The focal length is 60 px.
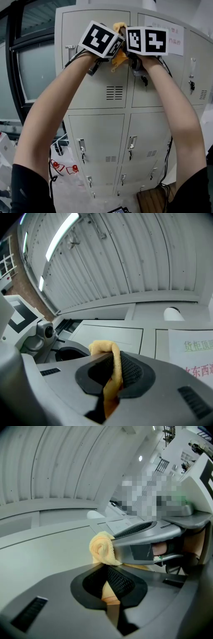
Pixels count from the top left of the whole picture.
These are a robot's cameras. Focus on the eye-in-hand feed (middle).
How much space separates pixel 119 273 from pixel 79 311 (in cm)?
163.9

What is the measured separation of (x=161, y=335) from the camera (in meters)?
0.11

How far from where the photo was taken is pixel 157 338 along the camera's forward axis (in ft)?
0.35

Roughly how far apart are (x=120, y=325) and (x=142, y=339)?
0.08 meters

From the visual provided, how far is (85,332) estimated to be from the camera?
0.797ft

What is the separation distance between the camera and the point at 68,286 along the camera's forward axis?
5.882ft

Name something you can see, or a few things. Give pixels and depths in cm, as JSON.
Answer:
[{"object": "white cylinder", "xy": [174, 313], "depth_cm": 13.6}, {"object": "cloth", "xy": [116, 368], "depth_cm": 8.1}]

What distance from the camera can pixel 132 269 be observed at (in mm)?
813

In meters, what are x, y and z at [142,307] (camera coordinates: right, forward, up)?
(0.552, 0.881, 0.196)

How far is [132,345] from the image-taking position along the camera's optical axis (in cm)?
12.9

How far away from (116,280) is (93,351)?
1278 mm

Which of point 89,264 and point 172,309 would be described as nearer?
point 172,309

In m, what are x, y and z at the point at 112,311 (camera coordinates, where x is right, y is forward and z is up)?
(0.114, 1.292, 0.168)

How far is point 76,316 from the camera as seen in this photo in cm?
237.4

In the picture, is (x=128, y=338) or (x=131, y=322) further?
(x=131, y=322)

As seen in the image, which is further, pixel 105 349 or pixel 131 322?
pixel 131 322

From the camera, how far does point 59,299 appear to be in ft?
9.02

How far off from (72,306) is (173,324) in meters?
3.04
